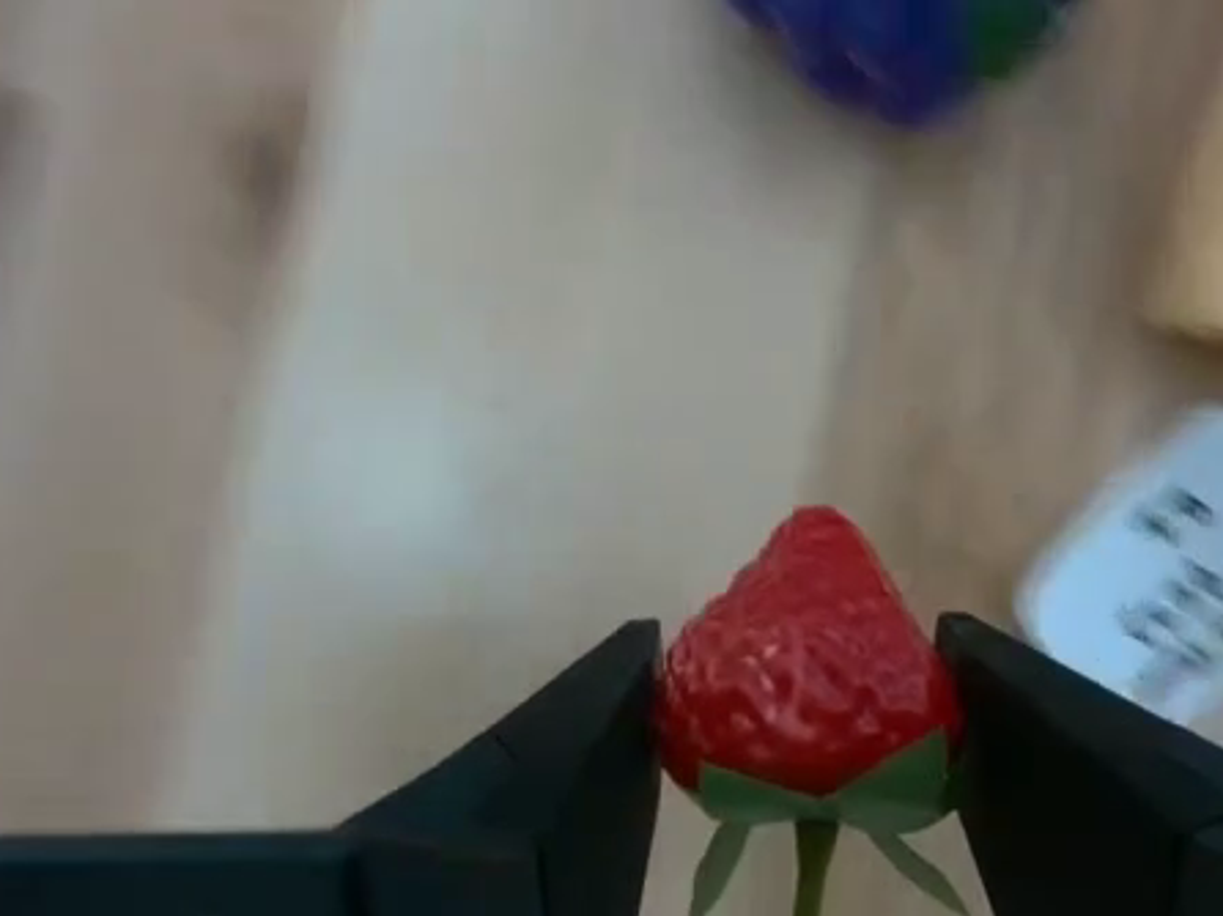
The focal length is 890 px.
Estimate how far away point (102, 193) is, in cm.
13.9
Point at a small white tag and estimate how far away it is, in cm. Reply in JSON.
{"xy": [1213, 563], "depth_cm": 13.9}
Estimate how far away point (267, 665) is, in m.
0.14
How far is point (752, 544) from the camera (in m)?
0.14
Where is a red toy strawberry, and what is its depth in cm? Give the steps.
Location: (804, 695)
Endpoints: (663, 767), (961, 718)
Span in the image = √((961 - 663)² + (767 - 718)²) = 302 px
Real span ≈ 3.0 cm
Distance = focal length × real span / span in the image = 890 × 3.0 / 302 = 8.8 cm
